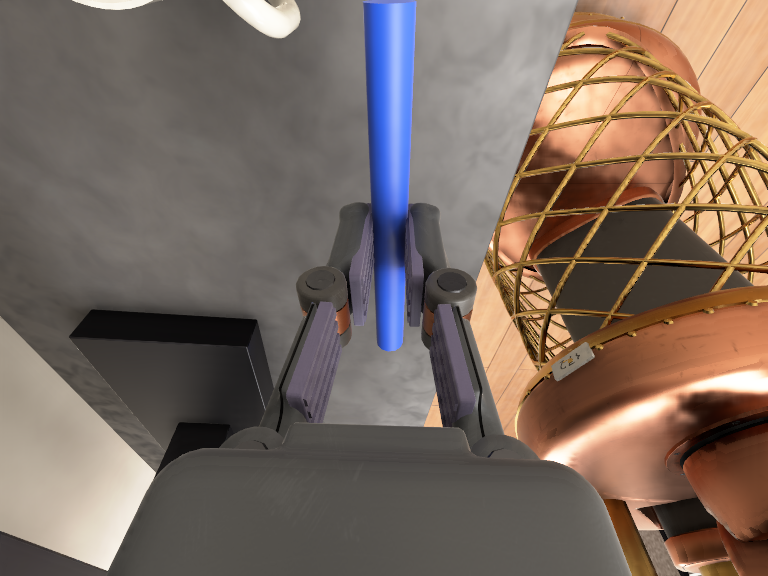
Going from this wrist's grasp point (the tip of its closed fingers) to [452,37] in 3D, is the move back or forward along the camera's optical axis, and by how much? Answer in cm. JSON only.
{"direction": "forward", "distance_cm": 7.9}

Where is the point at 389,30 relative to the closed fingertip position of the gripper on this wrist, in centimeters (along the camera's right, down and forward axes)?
(-0.1, -5.1, -4.6)

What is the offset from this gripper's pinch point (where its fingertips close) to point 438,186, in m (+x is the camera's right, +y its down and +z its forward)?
(0.042, -0.067, 0.147)

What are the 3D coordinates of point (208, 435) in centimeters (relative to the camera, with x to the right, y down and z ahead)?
(-23.6, 19.9, 47.2)

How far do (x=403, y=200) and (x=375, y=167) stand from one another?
0.051ft

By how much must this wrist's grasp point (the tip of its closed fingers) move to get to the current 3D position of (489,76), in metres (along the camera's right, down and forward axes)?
(0.067, -0.123, 0.093)

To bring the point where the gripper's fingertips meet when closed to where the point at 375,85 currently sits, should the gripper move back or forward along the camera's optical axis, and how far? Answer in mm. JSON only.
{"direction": "back", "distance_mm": 36}

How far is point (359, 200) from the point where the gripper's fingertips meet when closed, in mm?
168

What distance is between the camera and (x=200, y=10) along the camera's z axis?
206 mm

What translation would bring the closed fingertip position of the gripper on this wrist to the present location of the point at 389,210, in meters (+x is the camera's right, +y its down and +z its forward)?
(0.000, -0.013, -0.010)

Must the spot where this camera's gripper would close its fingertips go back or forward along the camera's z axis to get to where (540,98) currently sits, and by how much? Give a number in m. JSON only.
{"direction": "forward", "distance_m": 0.102}

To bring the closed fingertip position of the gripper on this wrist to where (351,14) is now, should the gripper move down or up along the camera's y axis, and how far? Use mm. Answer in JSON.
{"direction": "up", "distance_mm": 147}

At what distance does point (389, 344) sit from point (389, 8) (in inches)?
5.25

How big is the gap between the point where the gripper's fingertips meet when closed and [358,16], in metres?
0.164

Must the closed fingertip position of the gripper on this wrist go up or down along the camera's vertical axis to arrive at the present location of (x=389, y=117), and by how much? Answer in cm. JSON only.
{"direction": "up", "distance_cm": 3.6}

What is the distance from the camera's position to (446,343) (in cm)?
8.8

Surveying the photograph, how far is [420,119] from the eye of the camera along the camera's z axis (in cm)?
24.7

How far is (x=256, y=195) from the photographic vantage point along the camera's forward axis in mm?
289

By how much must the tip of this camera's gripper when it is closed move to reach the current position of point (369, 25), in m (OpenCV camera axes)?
(-0.006, -0.053, -0.045)
